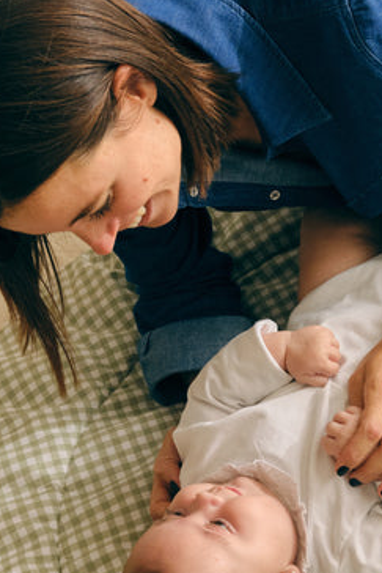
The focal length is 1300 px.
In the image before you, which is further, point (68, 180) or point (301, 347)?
point (301, 347)

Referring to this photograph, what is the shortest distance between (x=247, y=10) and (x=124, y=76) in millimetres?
209

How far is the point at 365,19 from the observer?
1304 mm

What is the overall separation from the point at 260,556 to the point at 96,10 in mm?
561

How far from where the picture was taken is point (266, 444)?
138cm

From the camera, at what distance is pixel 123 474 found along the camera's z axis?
154cm

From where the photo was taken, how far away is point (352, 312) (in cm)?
145

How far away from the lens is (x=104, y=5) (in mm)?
1184

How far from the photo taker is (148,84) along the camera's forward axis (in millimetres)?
1208

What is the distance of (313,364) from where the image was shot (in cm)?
140

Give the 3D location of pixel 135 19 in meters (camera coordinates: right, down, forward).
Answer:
(-0.05, -0.25, 1.21)

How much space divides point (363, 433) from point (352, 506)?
0.30 ft

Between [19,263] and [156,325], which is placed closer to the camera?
[19,263]

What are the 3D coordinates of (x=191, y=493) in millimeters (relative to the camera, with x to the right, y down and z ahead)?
(0, 220, 1372)

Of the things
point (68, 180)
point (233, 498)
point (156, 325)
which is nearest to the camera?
point (68, 180)

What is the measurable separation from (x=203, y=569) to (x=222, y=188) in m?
0.43

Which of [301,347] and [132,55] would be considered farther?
[301,347]

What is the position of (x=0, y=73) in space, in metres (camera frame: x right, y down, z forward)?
(-0.16, -0.18, 1.11)

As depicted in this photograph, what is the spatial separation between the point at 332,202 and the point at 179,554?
48 cm

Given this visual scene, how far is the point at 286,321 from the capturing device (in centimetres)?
161

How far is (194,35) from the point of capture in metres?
1.28

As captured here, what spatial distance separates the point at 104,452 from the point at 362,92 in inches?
21.2

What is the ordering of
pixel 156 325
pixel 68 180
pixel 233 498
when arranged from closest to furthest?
1. pixel 68 180
2. pixel 233 498
3. pixel 156 325
